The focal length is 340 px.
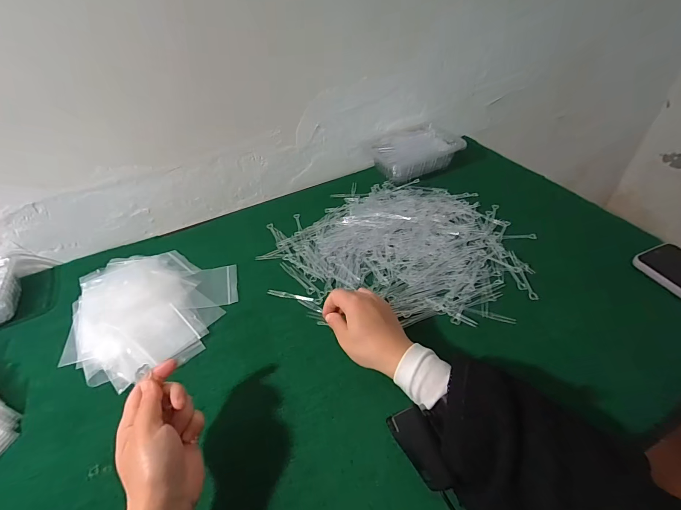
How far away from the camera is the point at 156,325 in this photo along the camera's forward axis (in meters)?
0.461

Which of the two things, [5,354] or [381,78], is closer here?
[5,354]

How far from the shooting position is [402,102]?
0.697 metres

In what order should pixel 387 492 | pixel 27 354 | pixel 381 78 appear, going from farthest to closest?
pixel 381 78
pixel 27 354
pixel 387 492

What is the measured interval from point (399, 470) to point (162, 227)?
1.833 feet

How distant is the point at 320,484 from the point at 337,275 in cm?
26.7

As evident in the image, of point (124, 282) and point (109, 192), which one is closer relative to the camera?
point (124, 282)

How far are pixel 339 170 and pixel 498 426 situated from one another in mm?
557

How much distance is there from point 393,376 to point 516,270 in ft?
0.875

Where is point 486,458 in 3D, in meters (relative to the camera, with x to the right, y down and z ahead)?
(0.120, 0.168, 0.283)

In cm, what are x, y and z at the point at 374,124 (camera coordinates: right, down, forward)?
(7.0, -26.7, 69.9)

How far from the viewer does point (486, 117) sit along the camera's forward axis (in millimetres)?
828

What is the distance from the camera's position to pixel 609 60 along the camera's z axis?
1316 mm

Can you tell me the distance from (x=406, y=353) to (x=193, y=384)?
0.260 m

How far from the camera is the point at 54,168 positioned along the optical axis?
0.531 metres

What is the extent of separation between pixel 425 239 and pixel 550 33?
500 mm

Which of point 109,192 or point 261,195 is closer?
point 109,192

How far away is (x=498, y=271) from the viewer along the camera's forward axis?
501 mm

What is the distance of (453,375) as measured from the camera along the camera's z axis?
0.326 metres

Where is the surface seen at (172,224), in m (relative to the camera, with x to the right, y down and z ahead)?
(-0.315, -0.057, 0.642)

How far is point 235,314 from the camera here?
1.605ft

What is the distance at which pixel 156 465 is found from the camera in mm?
270

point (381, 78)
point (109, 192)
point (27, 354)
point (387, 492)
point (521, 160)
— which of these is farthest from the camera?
point (521, 160)
